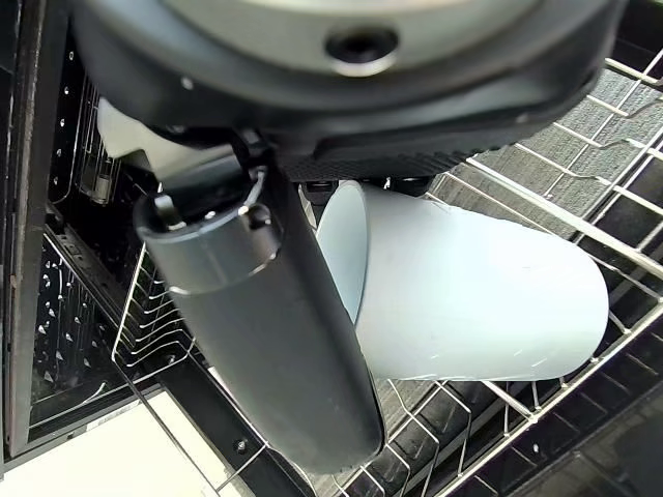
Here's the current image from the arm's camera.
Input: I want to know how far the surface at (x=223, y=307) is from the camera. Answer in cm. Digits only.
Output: 6.6
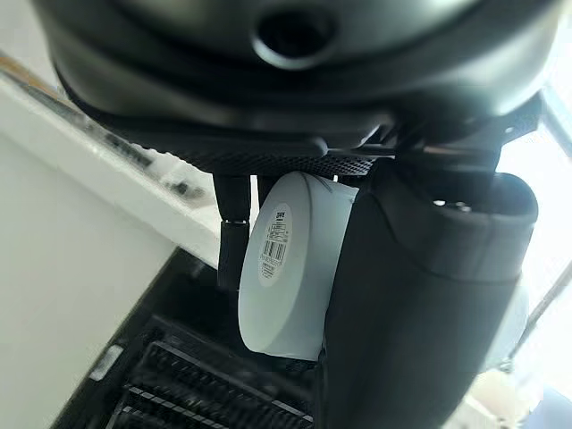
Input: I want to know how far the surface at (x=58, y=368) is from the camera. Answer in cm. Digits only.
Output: 37.1
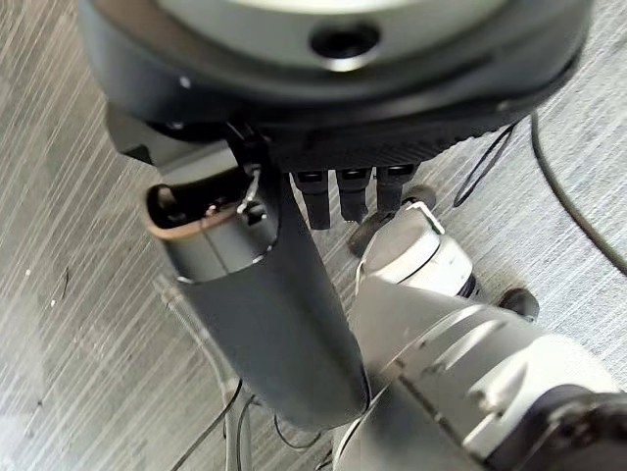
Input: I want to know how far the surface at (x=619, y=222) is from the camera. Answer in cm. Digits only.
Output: 53.5
